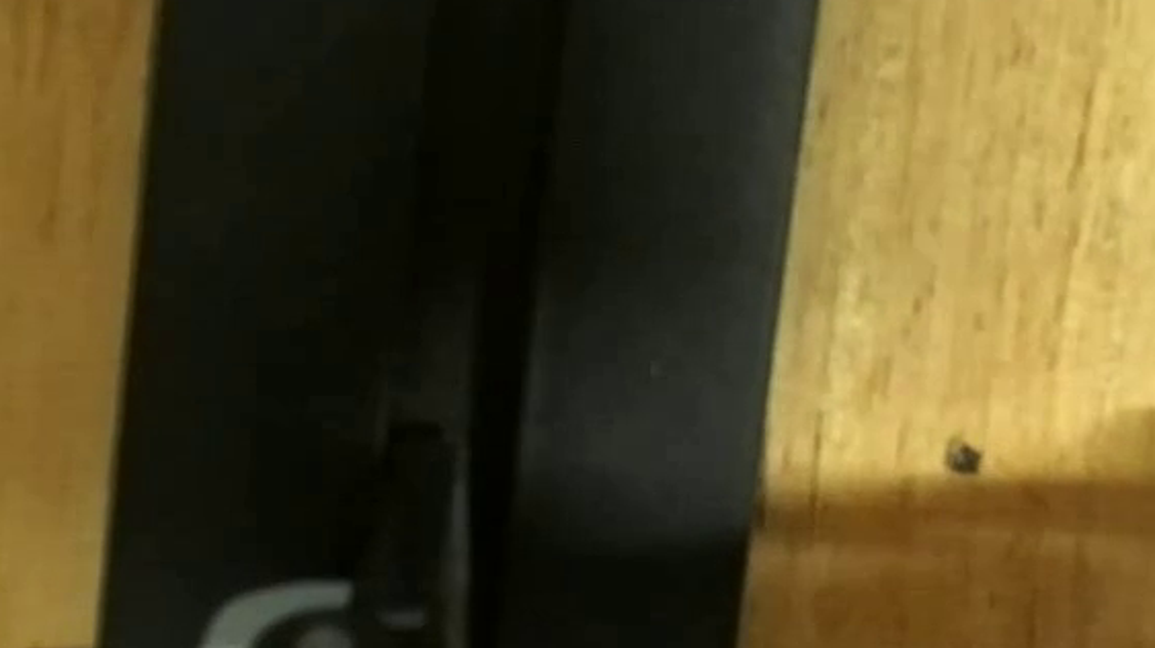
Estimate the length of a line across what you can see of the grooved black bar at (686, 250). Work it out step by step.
True size ≈ 2.6 cm
Opposite edges: (537, 232), (782, 262)
Size in pixels = √((782 - 537)² + (262 - 232)²) = 247 px
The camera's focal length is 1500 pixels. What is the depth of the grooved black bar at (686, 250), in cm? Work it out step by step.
Distance from the camera = focal length · true size / size in pixels = 1500 · 2.6 / 247 = 15.8 cm
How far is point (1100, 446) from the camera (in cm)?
17.7
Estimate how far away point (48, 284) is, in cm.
15.3
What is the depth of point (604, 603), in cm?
15.6
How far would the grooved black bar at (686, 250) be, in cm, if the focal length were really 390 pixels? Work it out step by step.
Distance from the camera = focal length · true size / size in pixels = 390 · 2.6 / 247 = 4.1 cm
